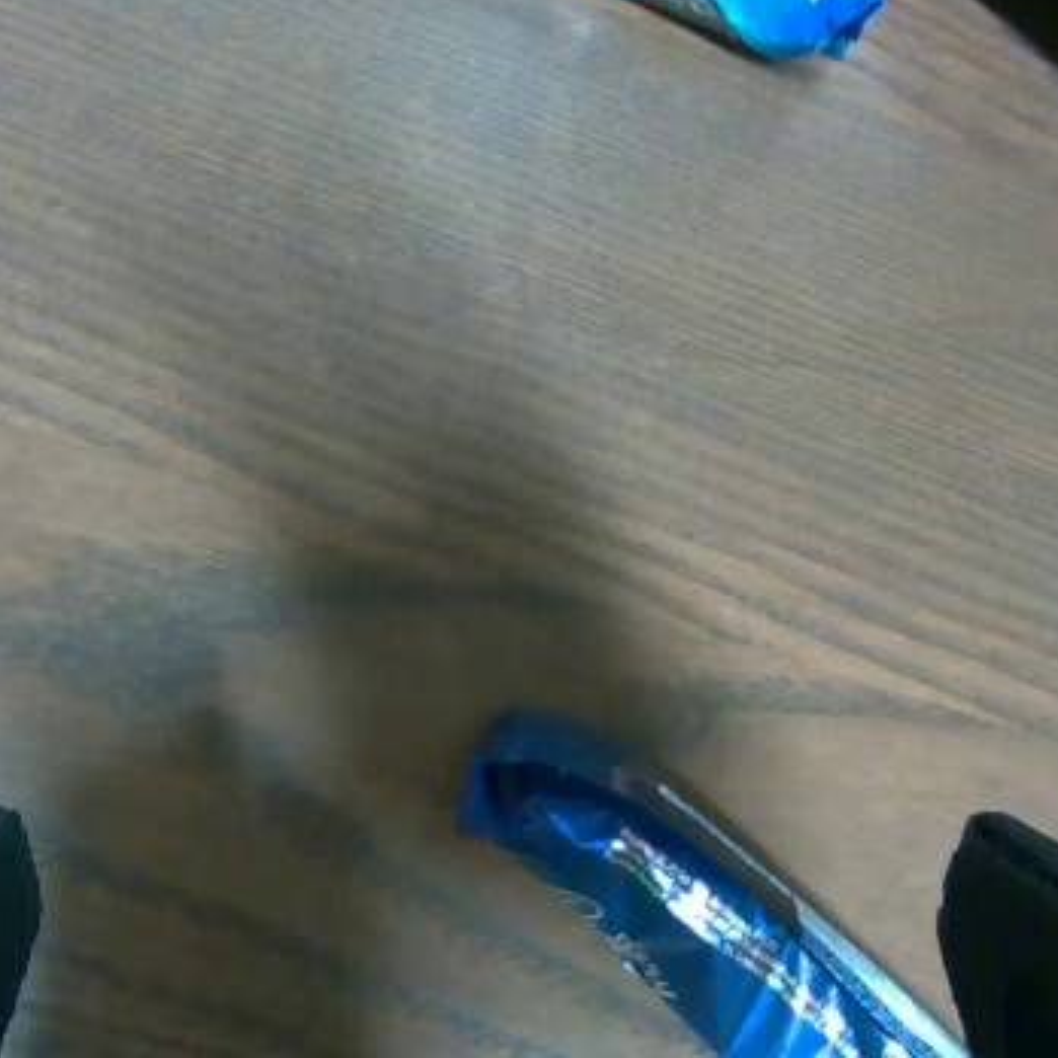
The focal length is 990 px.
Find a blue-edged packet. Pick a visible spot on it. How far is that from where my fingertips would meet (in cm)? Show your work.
Where the fingertips would meet: pixel (470, 863), depth ≈ 9.5 cm
Blue-edged packet: pixel (722, 937), depth ≈ 18.1 cm
Ahead = object depth - fingertip depth = 18.1 - 9.5 = 8.6 cm
Right of the fingertips ≈ 4.5 cm
Down from the fingertips ≈ 4.4 cm
Straight-line distance = sqrt(ahead^2 + right^2 + down^2) = sqrt(8.6^2 + 4.5^2 + 4.4^2) = 10.7 cm
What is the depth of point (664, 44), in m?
0.29
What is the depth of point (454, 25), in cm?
26.9
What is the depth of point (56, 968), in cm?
16.9
